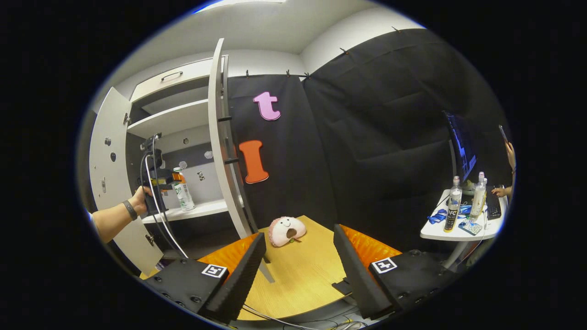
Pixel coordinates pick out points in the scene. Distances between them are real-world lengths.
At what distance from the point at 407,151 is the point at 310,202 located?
0.82 meters

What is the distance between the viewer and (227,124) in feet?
1.43

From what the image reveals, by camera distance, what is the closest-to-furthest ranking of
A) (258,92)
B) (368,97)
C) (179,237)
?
1. (179,237)
2. (368,97)
3. (258,92)

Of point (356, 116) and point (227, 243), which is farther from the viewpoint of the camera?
point (356, 116)

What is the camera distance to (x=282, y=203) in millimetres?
1034

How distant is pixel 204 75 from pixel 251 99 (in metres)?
0.56

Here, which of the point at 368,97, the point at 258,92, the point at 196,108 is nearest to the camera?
the point at 196,108

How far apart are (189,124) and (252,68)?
4.372ft

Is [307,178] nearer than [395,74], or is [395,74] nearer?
[395,74]

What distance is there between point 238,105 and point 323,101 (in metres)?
0.69

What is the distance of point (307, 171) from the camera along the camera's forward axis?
1.11 metres

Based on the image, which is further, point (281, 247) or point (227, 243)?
point (281, 247)

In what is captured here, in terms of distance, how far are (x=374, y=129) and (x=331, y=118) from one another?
0.40 m

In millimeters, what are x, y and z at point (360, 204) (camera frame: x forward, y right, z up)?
(976, 486, -304)

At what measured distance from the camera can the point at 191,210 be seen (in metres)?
0.49

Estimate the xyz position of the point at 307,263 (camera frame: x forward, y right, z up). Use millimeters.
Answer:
(531, 58, -488)

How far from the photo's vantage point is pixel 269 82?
40.35 inches

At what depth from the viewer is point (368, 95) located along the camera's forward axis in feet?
2.38

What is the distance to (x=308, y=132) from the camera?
1.12 m

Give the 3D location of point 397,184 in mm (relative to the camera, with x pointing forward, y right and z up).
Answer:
(692, 599, -109)

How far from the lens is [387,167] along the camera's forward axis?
0.74 meters

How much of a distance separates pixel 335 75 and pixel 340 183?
3.227ft

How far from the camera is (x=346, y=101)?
902 millimetres
